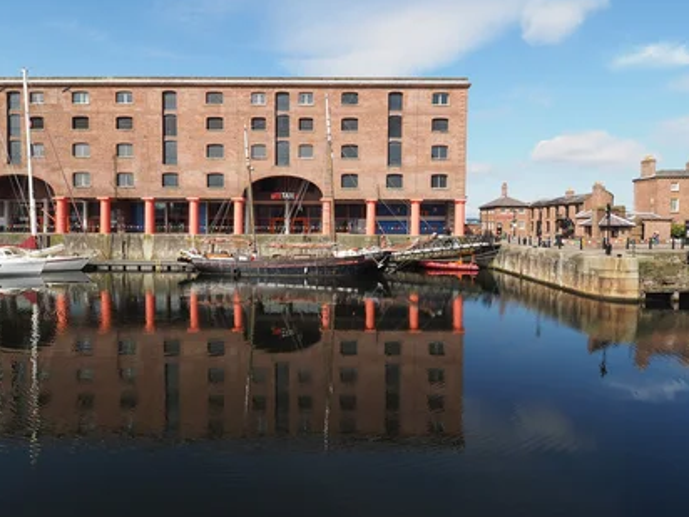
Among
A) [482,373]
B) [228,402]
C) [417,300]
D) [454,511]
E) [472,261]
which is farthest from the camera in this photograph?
[472,261]

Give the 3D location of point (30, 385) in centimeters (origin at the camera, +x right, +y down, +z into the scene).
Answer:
(-925, 374, 1645)

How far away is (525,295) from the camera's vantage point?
38.7 m

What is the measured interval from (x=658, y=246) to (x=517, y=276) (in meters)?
11.5

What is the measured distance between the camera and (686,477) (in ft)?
37.0

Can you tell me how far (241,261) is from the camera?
48.4 meters

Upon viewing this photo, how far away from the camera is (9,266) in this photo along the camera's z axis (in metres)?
44.0

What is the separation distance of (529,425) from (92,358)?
14.8 meters

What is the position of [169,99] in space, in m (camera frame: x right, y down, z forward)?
(-17.98, -16.35, 57.02)

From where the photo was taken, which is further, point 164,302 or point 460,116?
point 460,116

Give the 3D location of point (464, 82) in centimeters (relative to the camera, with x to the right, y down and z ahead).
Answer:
(1207, -1777, 5643)

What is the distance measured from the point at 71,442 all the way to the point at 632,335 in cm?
2305

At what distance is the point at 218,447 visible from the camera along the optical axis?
1231 centimetres

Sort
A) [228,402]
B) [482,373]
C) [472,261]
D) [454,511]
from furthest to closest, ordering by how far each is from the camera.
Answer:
[472,261], [482,373], [228,402], [454,511]

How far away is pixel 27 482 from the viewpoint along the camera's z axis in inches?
416

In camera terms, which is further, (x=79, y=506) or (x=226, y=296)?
(x=226, y=296)

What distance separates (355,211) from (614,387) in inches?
1805

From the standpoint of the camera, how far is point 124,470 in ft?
36.5

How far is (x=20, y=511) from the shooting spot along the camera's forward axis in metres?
9.55

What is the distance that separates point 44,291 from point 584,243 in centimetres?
4511

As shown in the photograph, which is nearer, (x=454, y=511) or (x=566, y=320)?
(x=454, y=511)

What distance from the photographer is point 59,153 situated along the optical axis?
2223 inches

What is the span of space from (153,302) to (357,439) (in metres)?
24.3
